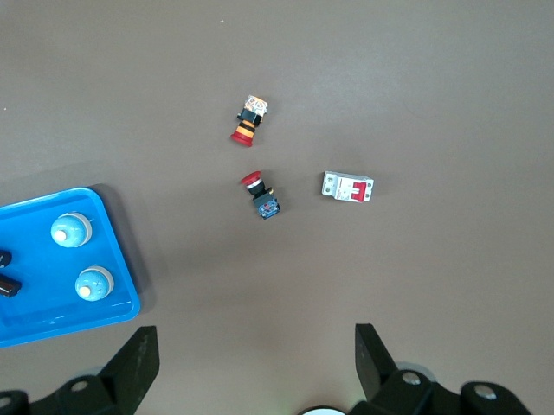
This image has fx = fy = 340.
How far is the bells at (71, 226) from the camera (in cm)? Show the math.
Actual span ≈ 6.1 cm
Opposite edges: (71, 213), (71, 247)
Span in pixels = 247 - 213 = 34 px
Depth = focal length · actual span / span in pixels = 340 · 6.1 / 34 = 61.0 cm
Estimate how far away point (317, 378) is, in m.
0.675
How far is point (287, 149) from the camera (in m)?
0.572
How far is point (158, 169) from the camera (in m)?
0.588
